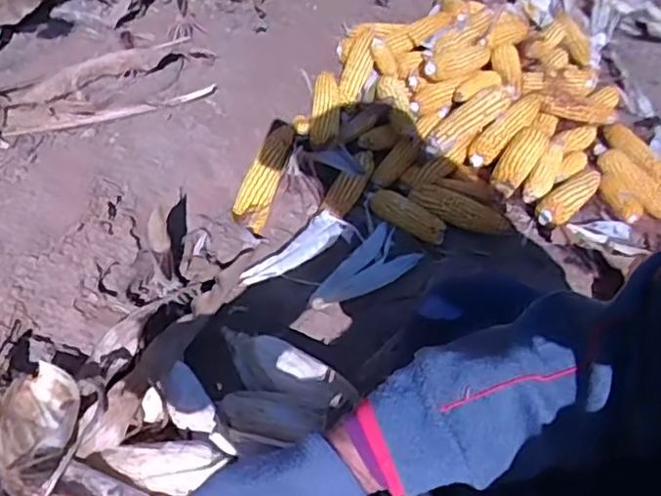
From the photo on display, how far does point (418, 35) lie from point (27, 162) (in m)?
0.775

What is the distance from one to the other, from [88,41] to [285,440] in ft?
3.068

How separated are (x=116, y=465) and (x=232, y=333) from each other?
0.239 meters

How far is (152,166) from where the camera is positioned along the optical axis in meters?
1.004

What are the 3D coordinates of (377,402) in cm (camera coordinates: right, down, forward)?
(2.8, 9.3, 37.9)

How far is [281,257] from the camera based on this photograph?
98.3cm

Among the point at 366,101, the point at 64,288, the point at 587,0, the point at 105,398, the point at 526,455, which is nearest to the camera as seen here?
the point at 526,455

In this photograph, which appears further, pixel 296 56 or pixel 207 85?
pixel 296 56

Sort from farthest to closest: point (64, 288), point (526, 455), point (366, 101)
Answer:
point (366, 101) → point (64, 288) → point (526, 455)

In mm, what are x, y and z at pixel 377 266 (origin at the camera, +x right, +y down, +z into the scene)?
(77, 30, 1032)

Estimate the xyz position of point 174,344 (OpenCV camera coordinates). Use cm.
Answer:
(-19.9, 12.2, 79.8)

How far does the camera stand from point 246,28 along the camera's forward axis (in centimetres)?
127.7

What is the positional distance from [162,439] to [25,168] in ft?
1.584

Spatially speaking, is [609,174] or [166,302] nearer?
[166,302]

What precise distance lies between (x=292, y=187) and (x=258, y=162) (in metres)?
0.074

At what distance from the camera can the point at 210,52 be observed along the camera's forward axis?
1.198 m

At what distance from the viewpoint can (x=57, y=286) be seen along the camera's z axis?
84.2 cm

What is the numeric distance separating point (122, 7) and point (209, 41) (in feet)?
0.763

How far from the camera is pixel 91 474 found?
0.683 meters

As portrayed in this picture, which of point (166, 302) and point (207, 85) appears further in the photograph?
point (207, 85)

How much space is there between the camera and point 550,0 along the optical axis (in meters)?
1.602

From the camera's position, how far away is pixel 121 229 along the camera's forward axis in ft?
3.024

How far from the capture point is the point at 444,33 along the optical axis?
4.144ft
